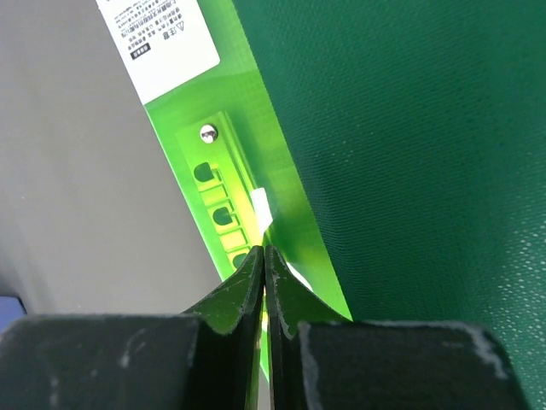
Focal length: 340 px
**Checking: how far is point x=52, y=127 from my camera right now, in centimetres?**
19.4 centimetres

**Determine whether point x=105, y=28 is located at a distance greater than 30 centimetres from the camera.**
no

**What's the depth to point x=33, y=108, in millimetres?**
194 millimetres

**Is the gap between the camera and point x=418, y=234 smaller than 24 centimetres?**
yes

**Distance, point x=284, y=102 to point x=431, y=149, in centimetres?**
5.6 centimetres

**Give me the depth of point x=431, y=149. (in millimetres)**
117 millimetres

